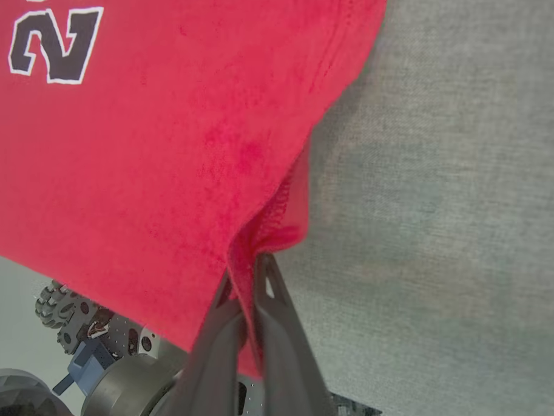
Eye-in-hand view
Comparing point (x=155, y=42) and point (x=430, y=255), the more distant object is point (x=155, y=42).
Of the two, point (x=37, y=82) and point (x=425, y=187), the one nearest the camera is point (x=425, y=187).
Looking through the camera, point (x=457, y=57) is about 116 millimetres away.
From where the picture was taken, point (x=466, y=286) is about 119 millimetres away.
